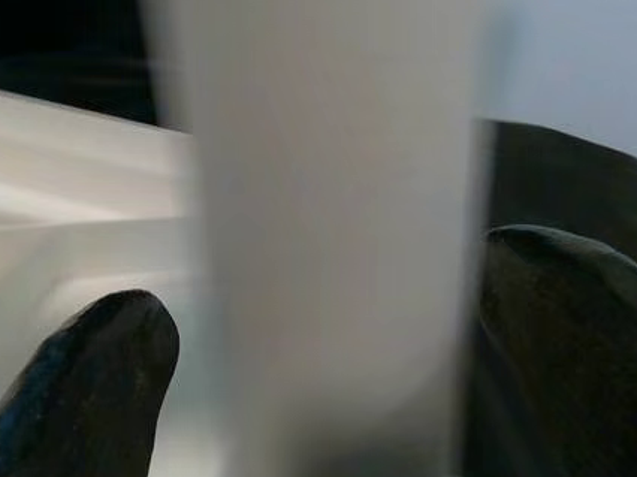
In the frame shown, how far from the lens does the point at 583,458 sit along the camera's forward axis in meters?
0.074

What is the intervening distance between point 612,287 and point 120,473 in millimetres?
64

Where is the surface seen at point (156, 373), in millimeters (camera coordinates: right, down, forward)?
(-25, 20, 91)

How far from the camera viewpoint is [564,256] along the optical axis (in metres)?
0.084

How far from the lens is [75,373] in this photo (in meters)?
0.069

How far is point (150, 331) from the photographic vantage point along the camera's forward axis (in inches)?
3.49

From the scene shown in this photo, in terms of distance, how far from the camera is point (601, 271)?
0.079 m

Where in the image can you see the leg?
(325, 234)

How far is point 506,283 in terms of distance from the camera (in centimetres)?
8.9

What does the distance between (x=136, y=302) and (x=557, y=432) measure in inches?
2.31

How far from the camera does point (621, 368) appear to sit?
7.0 cm

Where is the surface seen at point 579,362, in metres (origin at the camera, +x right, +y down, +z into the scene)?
(0.030, 0.014, 0.074)

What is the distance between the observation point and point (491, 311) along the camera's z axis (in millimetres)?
91

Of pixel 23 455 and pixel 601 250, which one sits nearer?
pixel 23 455
